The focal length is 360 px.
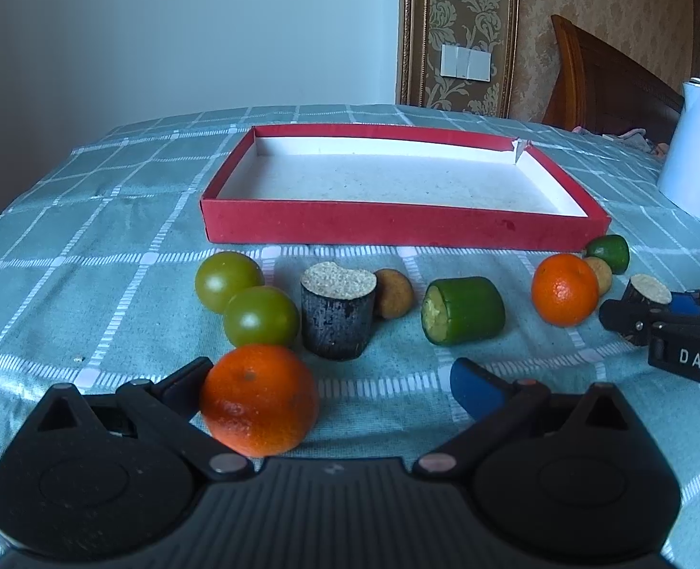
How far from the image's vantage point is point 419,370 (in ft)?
0.532

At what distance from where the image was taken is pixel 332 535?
4.4 cm

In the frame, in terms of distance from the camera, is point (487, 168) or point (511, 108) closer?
point (487, 168)

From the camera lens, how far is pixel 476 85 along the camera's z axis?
86.1cm

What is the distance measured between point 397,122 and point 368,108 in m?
0.095

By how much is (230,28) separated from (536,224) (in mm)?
800

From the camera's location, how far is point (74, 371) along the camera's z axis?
142 mm

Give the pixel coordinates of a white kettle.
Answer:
(696, 152)

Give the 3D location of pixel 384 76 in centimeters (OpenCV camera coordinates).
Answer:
(9.6, -53.9, 81.6)

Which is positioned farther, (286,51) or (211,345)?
(286,51)

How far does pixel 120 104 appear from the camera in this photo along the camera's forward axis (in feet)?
2.121

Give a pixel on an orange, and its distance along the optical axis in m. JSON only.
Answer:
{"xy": [260, 399], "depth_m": 0.114}

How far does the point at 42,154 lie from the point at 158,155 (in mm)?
607

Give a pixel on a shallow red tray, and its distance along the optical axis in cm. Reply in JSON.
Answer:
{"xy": [391, 226], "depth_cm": 22.8}

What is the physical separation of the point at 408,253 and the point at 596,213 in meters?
0.182

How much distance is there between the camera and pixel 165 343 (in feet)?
0.547

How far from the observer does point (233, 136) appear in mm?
446

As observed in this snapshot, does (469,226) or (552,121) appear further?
(552,121)

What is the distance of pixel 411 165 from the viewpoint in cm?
35.6

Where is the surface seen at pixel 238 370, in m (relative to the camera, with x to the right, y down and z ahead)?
(-0.040, 0.031, 0.121)
